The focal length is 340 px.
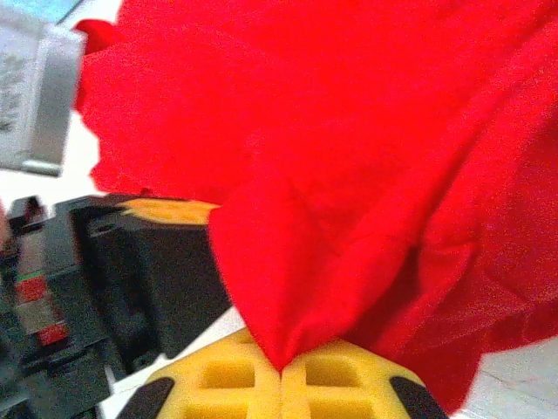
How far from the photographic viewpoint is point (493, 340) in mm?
130

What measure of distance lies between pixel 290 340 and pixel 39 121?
3.60 inches

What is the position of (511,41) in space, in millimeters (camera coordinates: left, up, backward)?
(-98, 70, -140)

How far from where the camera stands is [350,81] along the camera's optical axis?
180 mm

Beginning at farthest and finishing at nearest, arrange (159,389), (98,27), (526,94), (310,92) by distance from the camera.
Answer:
(98,27)
(310,92)
(526,94)
(159,389)

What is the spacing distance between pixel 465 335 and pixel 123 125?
0.847 feet

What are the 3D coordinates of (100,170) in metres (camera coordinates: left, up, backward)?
(0.155, 0.036, -0.303)

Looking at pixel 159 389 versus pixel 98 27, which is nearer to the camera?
pixel 159 389

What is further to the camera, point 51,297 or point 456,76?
point 456,76

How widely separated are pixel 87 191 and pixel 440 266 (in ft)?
1.24

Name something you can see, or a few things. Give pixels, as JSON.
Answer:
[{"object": "cloth", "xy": [349, 131]}]

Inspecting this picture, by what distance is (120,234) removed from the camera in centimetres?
11.9

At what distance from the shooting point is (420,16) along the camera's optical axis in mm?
163

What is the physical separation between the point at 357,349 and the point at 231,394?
29 millimetres

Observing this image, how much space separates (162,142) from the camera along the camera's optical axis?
0.24 metres

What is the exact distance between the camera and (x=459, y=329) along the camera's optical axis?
0.12 metres

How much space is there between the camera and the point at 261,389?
0.06m

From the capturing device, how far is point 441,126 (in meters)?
0.15
